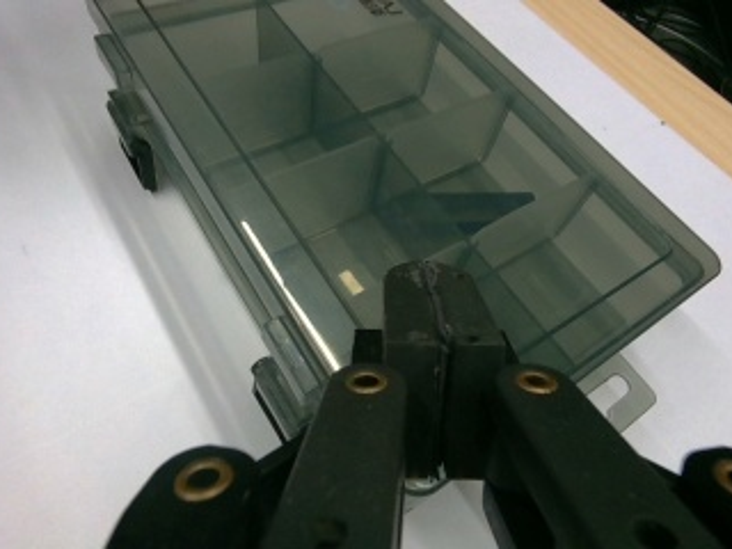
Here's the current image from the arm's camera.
Q: depth of pixel (42, 241)
A) 35 centimetres B) 9 centimetres C) 18 centimetres D) 68 centimetres
A: C
Q: What's the depth to pixel (133, 346)?
A) 27 centimetres B) 16 centimetres
A: B
Q: Tell me if pixel (227, 348) is beyond 25 centimetres from the camera.
A) No B) Yes
A: A
Q: When you look at this picture and think about how far things are from the camera, which would you say is nearer, pixel (689, 179) or pixel (122, 35)?
A) pixel (689, 179) B) pixel (122, 35)
A: B
Q: Tell me the distance from the camera to pixel (577, 293).
A) 10 centimetres B) 20 centimetres
A: B
Q: Say the depth of pixel (1, 284).
A) 25 centimetres B) 17 centimetres
A: B
Q: Estimate how far pixel (689, 179) lies from pixel (1, 284) in the physical scene.
A) 30 centimetres B) 15 centimetres C) 7 centimetres
A: A
